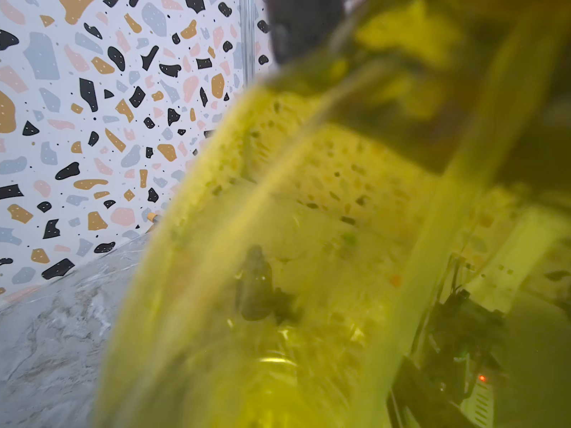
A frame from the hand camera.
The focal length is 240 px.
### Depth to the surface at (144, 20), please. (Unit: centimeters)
The depth is 55.2 cm.

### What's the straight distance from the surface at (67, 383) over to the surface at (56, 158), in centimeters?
Looks like 39.5 cm.

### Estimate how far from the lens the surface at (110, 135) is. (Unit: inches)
Somewhere near 22.1 in.

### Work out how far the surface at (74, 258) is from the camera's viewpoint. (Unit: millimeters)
571 mm, roughly.

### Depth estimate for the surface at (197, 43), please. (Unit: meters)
0.670 m, roughly.

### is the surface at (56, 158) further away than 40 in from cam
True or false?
false

